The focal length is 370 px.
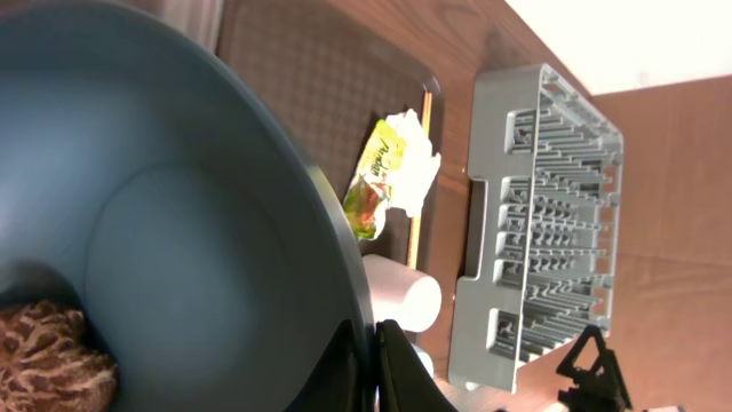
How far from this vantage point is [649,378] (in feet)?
2.65

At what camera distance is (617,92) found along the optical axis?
93.0 cm

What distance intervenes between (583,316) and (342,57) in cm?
72.9

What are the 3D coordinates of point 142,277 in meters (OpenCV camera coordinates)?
(-0.081, 0.025, 0.131)

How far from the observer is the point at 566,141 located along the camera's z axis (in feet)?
2.44

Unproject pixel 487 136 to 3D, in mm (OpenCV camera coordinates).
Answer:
(178, -105, 557)

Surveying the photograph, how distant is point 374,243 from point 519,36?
50.7 cm

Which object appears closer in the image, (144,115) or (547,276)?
(144,115)

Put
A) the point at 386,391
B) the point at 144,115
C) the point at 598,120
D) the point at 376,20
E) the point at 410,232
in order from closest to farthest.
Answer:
the point at 386,391 < the point at 144,115 < the point at 376,20 < the point at 410,232 < the point at 598,120

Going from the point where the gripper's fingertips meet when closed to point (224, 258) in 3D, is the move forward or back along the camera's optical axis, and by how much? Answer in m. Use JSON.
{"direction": "forward", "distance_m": 0.023}

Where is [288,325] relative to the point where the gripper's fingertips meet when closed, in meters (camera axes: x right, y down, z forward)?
(-0.023, 0.002, 0.017)

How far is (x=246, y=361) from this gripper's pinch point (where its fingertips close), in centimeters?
4.9

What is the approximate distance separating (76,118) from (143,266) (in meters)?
0.05

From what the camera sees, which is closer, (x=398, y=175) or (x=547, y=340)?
(x=398, y=175)

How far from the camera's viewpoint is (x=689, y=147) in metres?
0.81

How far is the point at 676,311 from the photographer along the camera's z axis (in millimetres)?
795

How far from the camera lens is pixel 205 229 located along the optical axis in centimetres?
12.0

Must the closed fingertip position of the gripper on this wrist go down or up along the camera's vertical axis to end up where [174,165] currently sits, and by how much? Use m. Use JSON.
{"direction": "up", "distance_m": 0.047}

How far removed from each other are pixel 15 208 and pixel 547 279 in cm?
80.7

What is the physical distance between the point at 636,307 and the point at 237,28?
3.214 ft

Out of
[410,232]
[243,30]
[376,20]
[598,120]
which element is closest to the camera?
[243,30]

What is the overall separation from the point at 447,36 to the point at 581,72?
20.25 inches

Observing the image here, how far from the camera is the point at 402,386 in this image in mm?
61

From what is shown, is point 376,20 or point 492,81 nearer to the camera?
point 376,20

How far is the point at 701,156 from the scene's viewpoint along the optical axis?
2.609 feet

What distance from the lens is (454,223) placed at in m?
0.56

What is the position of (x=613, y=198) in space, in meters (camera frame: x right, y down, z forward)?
(0.553, -0.018, 0.833)
